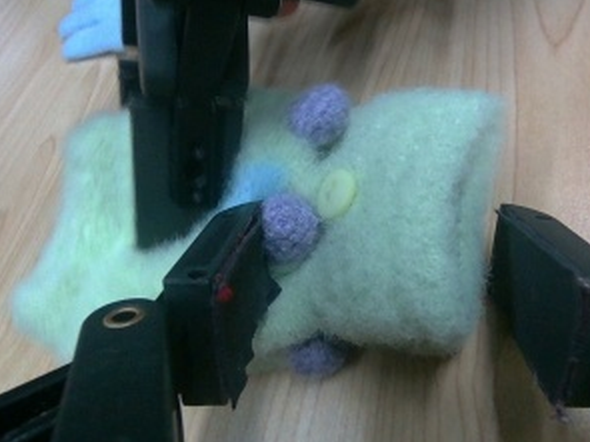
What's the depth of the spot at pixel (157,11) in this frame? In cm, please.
8.8 centimeters.
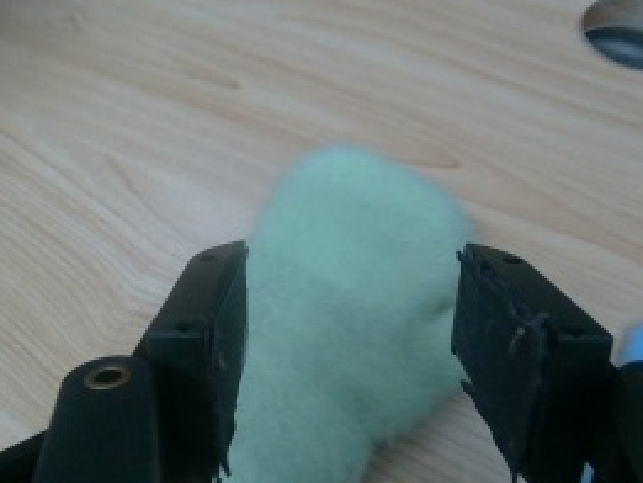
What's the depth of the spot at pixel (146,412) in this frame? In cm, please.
6.0 centimeters.
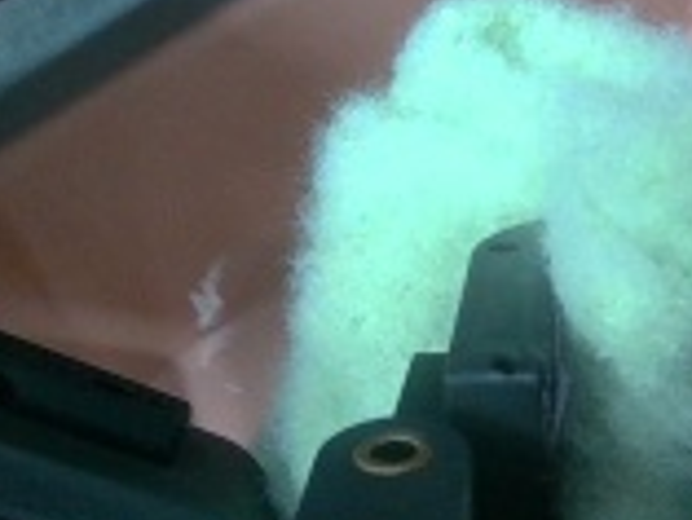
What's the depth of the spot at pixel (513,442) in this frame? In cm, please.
7.2 centimeters.
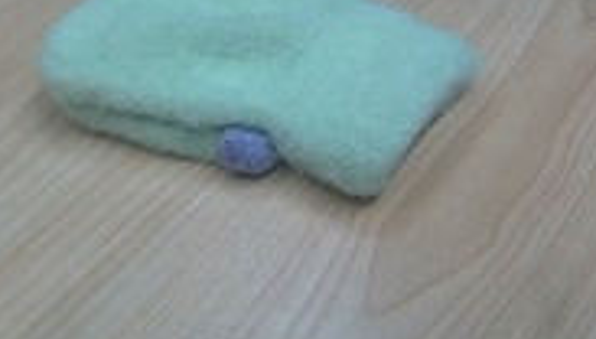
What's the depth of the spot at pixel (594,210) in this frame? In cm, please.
16.9 centimeters.
